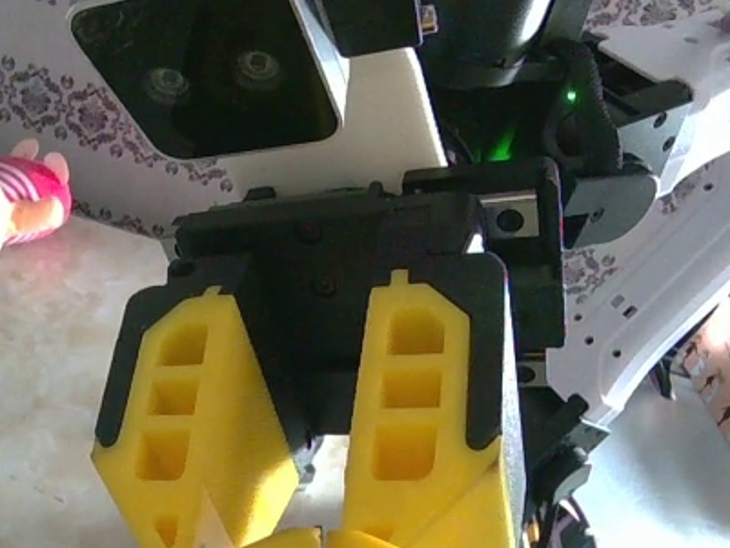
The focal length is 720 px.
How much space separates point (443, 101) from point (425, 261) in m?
0.104

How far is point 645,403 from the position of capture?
0.781 meters

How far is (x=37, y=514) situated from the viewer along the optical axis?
42.8 centimetres

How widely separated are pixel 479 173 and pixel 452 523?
8.3 cm

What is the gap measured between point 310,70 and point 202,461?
0.073 metres

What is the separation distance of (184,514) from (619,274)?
1.286 feet

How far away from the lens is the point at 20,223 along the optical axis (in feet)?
1.907

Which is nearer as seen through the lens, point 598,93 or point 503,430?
point 503,430

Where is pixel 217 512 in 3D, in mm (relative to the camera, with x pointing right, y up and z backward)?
(-27, -44, -129)

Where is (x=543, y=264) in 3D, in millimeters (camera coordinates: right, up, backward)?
(41, 2, -171)

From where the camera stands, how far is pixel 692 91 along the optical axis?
285 millimetres

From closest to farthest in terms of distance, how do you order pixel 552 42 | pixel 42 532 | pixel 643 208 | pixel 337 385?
pixel 337 385, pixel 552 42, pixel 643 208, pixel 42 532

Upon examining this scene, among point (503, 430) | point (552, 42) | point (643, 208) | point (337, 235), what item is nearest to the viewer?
point (503, 430)

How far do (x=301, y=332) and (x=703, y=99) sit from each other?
202mm

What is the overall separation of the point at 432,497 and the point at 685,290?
1.220 feet

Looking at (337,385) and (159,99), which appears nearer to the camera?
(159,99)

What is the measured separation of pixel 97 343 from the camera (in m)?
0.567

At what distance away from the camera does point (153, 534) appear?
12.1 cm

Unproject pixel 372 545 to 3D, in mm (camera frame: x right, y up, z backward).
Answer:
(1, -31, -81)

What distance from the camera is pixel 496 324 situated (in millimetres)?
130

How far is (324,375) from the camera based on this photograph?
183 millimetres

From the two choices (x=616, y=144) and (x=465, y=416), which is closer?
(x=465, y=416)

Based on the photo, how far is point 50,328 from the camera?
561 mm
